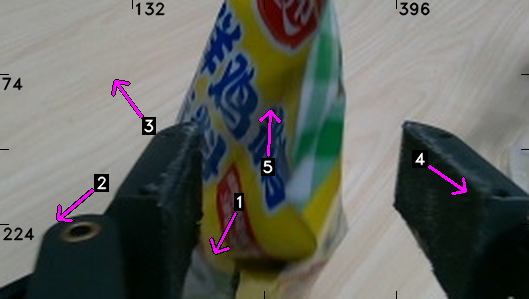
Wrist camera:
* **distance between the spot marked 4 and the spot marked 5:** 4.4 cm.
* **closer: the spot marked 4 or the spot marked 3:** The spot marked 4.
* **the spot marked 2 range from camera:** 24.7 cm.
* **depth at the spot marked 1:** 14.1 cm.
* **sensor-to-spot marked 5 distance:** 9.9 cm.
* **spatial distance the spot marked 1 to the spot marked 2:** 14.8 cm.
